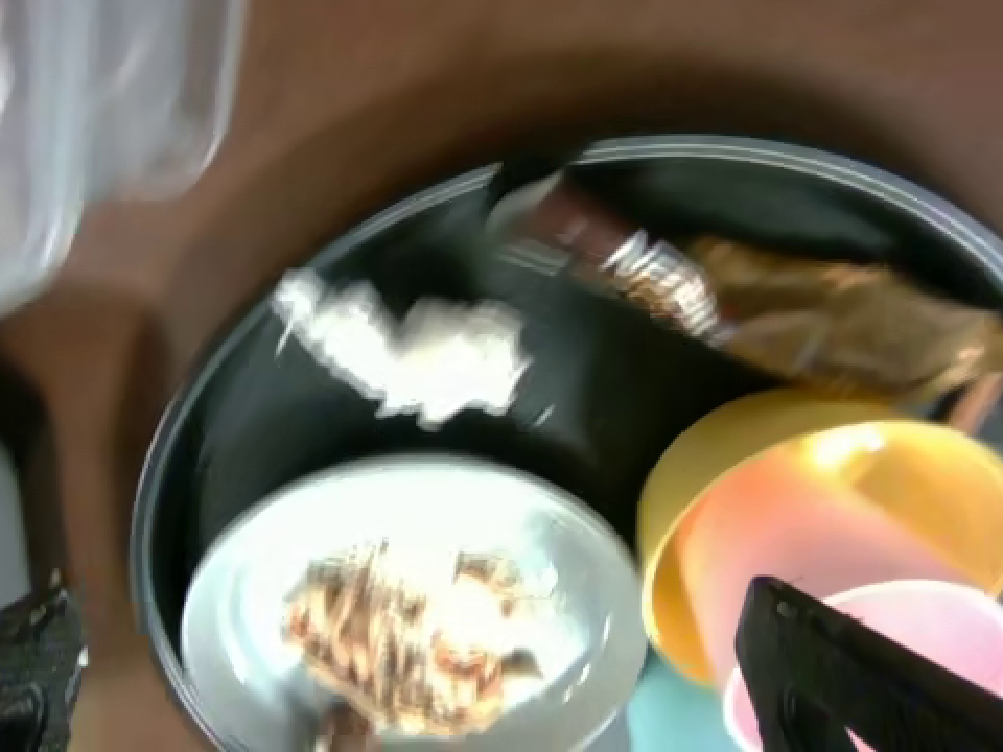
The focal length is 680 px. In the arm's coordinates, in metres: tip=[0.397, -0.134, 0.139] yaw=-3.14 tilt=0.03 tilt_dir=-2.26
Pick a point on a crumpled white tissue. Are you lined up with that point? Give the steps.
Crumpled white tissue: at (416, 358)
Going straight down, the gripper lands at: (408, 309)
Gap right in the image ≈ 0.002 m
Gap up in the image ≈ -0.009 m
Image right, in the arm's axes = (cos(yaw), sin(yaw)) = (cos(-3.14), sin(-3.14)) = (-1.000, -0.002)
Image up, in the arm's axes = (-sin(yaw), cos(yaw)) = (0.002, -1.000)
Move = gap right * image right + gap up * image up = 0.002 * (-1.000, -0.002) + (-0.009) * (0.002, -1.000) = (-0.002, 0.009) m
New position = tip + move = (0.397, -0.134) + (-0.002, 0.009) = (0.395, -0.125) m
Distance to move = sqrt((-0.002)^2 + 0.009^2) = 0.009 m
Lined up (within 0.02 m)? 0.009 < 0.02, so yes
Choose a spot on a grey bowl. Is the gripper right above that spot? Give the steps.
Grey bowl: at (416, 615)
Going straight down, the gripper lands at: (408, 309)
Gap right in the image ≈ 0.004 m
Gap up in the image ≈ -0.131 m
Image right, in the arm's axes = (cos(yaw), sin(yaw)) = (cos(-3.14), sin(-3.14)) = (-1.000, -0.002)
Image up, in the arm's axes = (-sin(yaw), cos(yaw)) = (0.002, -1.000)
Move = gap right * image right + gap up * image up = 0.004 * (-1.000, -0.002) + (-0.131) * (0.002, -1.000) = (-0.004, 0.131) m
New position = tip + move = (0.397, -0.134) + (-0.004, 0.131) = (0.393, -0.003) m
Distance to move = sqrt((-0.004)^2 + 0.131^2) = 0.131 m
Lined up (within 0.02 m)? 0.131 >= 0.02, so no
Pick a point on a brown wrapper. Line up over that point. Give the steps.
Brown wrapper: at (795, 303)
Going straight down, the gripper lands at: (408, 309)
Gap right in the image ≈ 0.119 m
Gap up in the image ≈ 0.005 m
Image right, in the arm's axes = (cos(yaw), sin(yaw)) = (cos(-3.14), sin(-3.14)) = (-1.000, -0.002)
Image up, in the arm's axes = (-sin(yaw), cos(yaw)) = (0.002, -1.000)
Move = gap right * image right + gap up * image up = 0.119 * (-1.000, -0.002) + 0.005 * (0.002, -1.000) = (-0.119, -0.005) m
New position = tip + move = (0.397, -0.134) + (-0.119, -0.005) = (0.278, -0.139) m
Distance to move = sqrt((-0.119)^2 + (-0.005)^2) = 0.119 m
Lined up already (within 0.02 m)? 0.119 >= 0.02, so no
